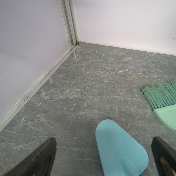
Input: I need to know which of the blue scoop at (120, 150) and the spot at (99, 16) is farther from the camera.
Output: Probably the spot at (99, 16).
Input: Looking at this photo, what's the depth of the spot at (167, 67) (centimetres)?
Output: Roughly 28.0 cm from the viewpoint.
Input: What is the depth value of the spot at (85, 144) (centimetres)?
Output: Close to 17.5 cm.
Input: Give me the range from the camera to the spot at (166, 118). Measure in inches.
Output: Its depth is about 7.1 in.
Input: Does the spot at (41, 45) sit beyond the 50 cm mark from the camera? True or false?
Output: False.
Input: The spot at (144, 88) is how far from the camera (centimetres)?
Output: Roughly 23.4 cm.
